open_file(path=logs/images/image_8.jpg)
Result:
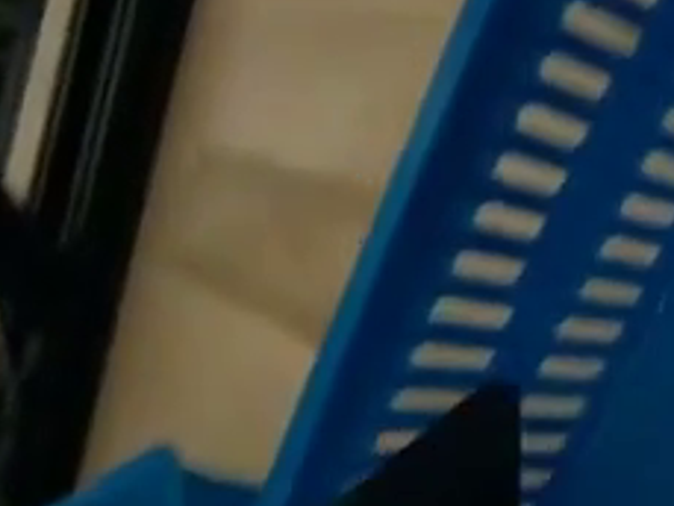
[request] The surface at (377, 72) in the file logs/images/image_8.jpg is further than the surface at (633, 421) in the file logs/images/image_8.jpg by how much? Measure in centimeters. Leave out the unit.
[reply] 9.9
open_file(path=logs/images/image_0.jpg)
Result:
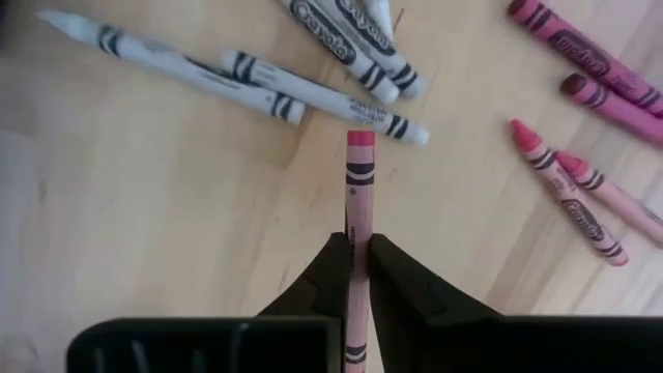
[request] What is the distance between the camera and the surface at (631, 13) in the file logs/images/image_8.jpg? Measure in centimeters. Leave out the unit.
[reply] 13.2
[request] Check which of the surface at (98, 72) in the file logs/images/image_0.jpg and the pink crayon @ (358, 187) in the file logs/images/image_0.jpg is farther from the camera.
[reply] surface at (98, 72) in the file logs/images/image_0.jpg
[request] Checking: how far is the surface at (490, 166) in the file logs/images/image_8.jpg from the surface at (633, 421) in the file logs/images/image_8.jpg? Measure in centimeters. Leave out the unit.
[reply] 6.0
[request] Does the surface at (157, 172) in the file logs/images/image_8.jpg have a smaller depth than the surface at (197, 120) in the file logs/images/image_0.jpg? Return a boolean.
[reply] false
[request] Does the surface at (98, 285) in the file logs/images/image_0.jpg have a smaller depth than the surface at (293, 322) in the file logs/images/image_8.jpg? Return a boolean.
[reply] true
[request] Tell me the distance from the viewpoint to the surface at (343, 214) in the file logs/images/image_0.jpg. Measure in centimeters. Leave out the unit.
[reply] 14.0
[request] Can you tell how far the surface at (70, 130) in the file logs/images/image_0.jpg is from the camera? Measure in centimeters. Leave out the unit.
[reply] 12.1
